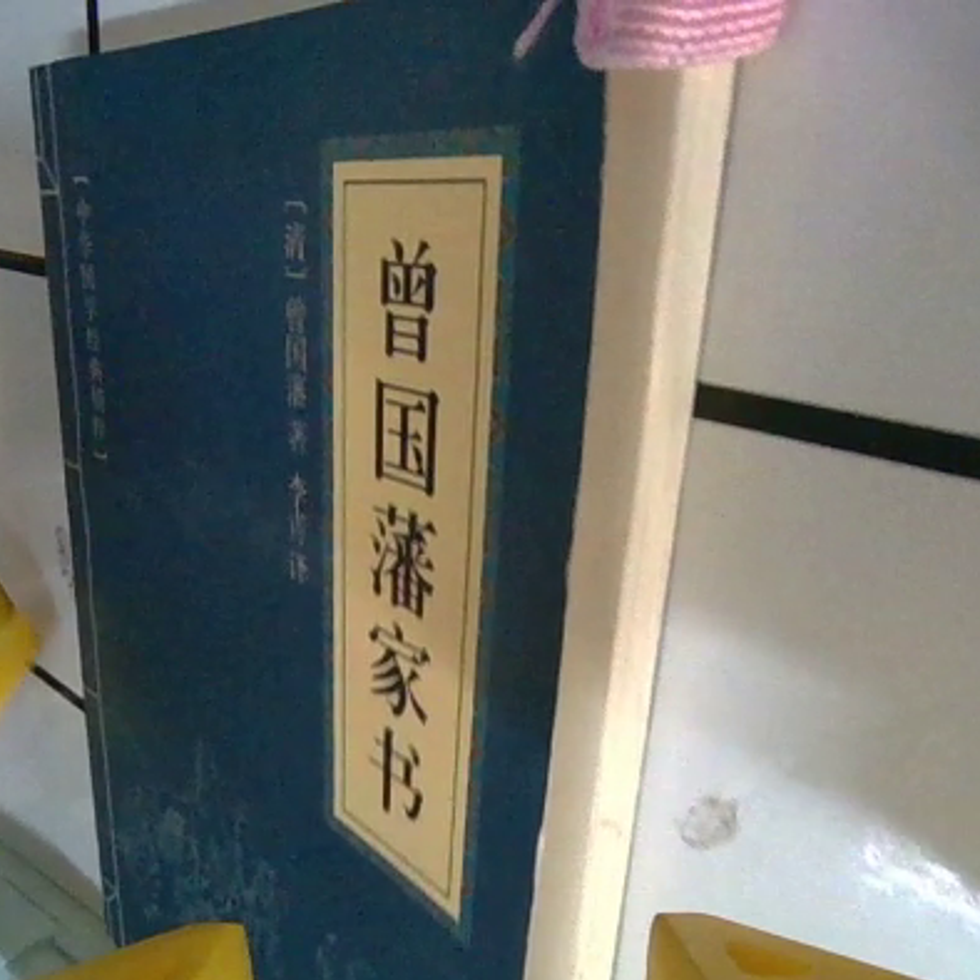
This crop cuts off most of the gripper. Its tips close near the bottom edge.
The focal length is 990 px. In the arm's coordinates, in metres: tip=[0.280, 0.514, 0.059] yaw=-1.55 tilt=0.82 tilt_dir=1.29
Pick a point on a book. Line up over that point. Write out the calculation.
Book: at (319, 217)
Where the gripper would land: (677, 827)
Gap right in the image ≈ -0.042 m
Gap up in the image ≈ 0.074 m
Image right, in the arm's axes = (cos(yaw), sin(yaw)) = (cos(-1.55), sin(-1.55)) = (0.021, -1.000)
Image up, in the arm's axes = (-sin(yaw), cos(yaw)) = (1.000, 0.021)
Move = gap right × image right + gap up × image up = -0.042 × (0.021, -1.000) + 0.074 × (1.000, 0.021) = (0.073, 0.044) m
Goal = tip + move = (0.280, 0.514) + (0.073, 0.044) = (0.353, 0.558) m
Length of the move = √(0.073² + 0.044²) = 0.085 m
Lined up before moving (within 0.02 m)? 0.085 ≥ 0.02, so no
